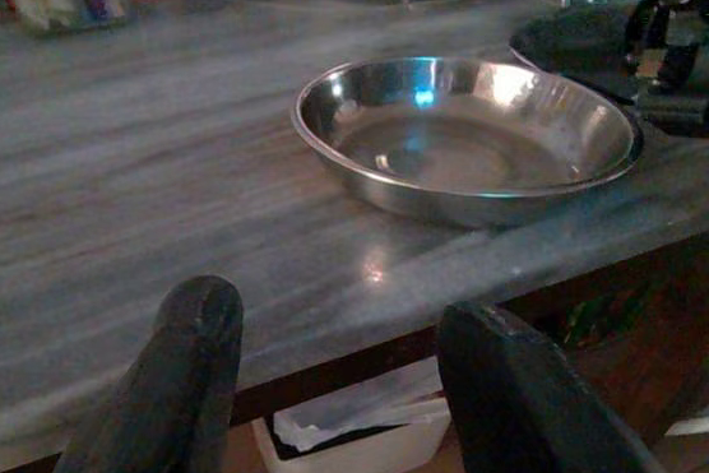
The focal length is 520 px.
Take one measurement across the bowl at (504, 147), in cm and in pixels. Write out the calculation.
Physical size ≈ 13.8 cm
Edge pixels: (293, 114), (629, 167)
Size in the image = √((629 − 293)² + (167 − 114)²) = 340 px
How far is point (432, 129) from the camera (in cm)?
26.6
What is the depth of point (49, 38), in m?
0.41
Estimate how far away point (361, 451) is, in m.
0.73
